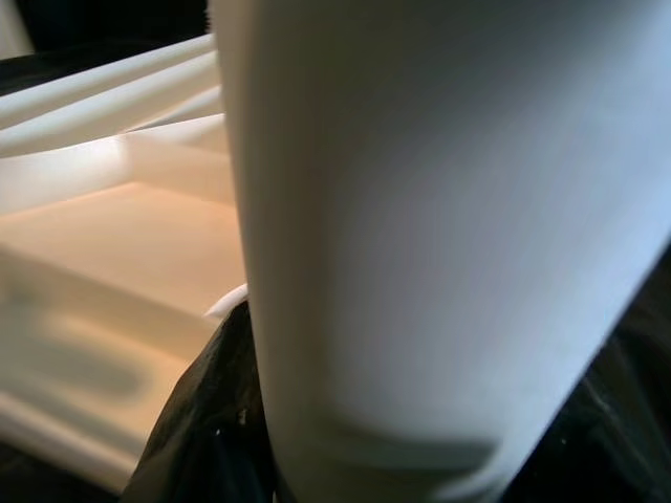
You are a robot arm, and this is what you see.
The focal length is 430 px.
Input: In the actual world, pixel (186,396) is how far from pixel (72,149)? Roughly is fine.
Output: Just about 253 millimeters.
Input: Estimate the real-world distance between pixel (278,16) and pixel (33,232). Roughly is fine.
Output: 237 millimeters or so.
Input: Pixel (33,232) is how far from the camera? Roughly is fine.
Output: I'd estimate 220 millimeters.
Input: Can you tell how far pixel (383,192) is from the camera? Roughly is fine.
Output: 45 millimeters from the camera.
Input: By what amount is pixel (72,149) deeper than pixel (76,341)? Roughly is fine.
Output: 81 millimeters more distance.
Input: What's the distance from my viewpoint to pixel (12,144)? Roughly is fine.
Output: Depth: 273 millimeters.
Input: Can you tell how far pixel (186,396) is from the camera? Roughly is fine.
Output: About 63 millimeters.
